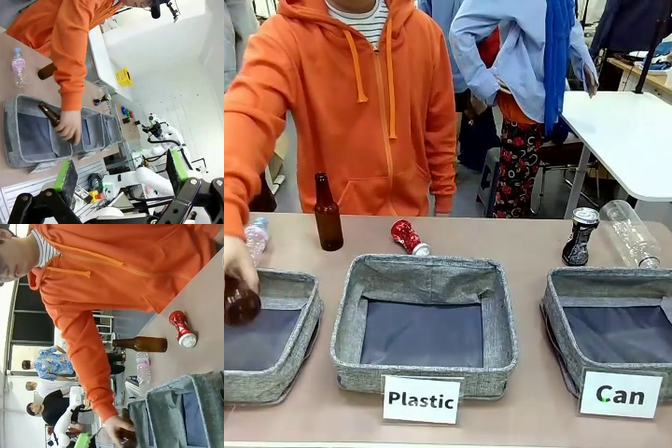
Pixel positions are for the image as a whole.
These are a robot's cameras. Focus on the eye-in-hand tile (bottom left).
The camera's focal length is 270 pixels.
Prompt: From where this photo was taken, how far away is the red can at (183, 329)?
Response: Its depth is about 0.76 m.

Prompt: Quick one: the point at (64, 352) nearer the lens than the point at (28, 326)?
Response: Yep.

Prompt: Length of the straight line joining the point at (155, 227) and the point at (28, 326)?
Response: They're about 5.82 m apart.

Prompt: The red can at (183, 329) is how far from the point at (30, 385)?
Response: About 4.56 m apart.

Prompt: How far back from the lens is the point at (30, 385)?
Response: About 4.87 m.

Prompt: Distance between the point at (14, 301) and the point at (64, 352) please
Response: ~2.60 m

